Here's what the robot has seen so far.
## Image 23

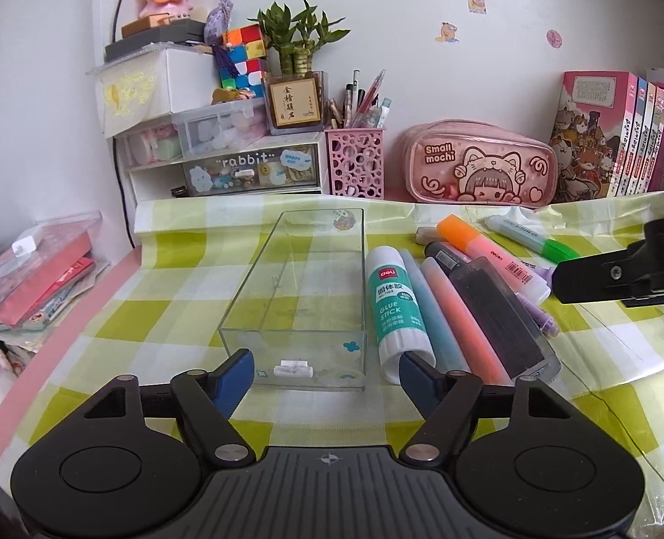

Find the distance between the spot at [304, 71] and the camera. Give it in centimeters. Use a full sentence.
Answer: Along the camera's viewing axis, the spot at [304, 71] is 34.3 cm out.
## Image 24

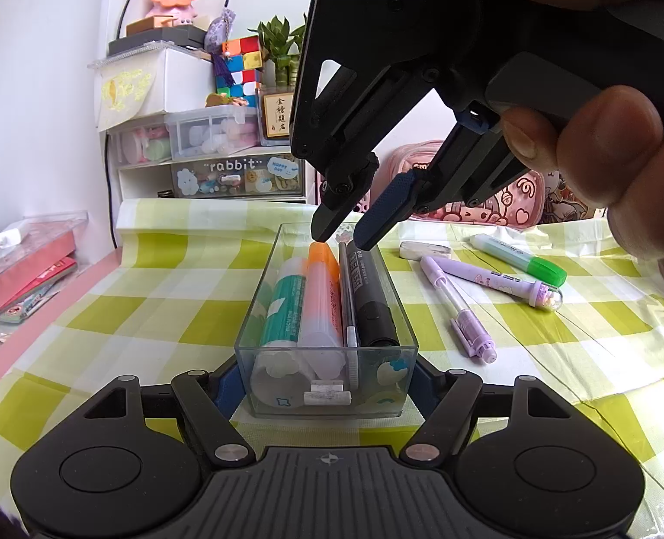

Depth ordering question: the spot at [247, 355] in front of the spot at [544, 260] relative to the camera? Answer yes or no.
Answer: yes
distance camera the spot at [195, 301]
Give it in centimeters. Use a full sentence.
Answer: From the viewpoint of this photo, the spot at [195, 301] is 22.8 cm away.
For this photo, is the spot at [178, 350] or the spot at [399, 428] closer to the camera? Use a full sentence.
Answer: Between the spot at [178, 350] and the spot at [399, 428], the one that comes first in depth is the spot at [399, 428].
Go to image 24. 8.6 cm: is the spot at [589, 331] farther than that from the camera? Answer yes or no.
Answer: yes
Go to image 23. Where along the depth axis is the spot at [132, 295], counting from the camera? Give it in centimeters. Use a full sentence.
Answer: In camera coordinates, the spot at [132, 295] has a depth of 25.8 cm.
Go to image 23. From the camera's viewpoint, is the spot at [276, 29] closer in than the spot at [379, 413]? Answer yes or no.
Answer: no
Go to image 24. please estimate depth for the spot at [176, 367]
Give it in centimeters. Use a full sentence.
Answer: The camera is separated from the spot at [176, 367] by 16.2 cm.
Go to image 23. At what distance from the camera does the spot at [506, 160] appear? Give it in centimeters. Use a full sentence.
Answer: The estimated depth of the spot at [506, 160] from the camera is 34.6 cm.
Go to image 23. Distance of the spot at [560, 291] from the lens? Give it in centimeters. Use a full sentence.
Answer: From the lens, the spot at [560, 291] is about 10.8 cm away.
